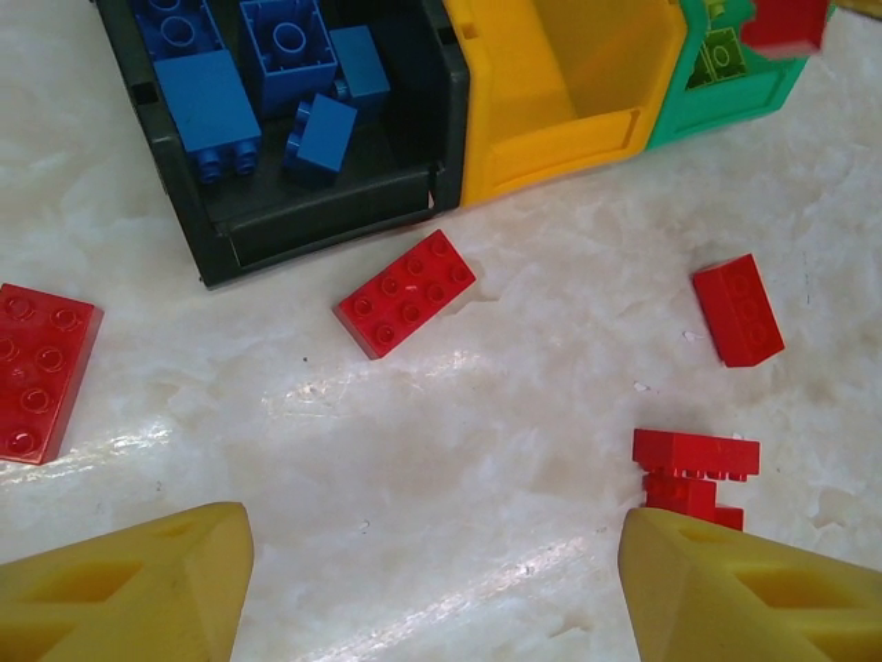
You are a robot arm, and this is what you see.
<question>Please say distance from gripper finger tip until the flat red brick. Use meters.</question>
<answer>approx. 0.172 metres</answer>
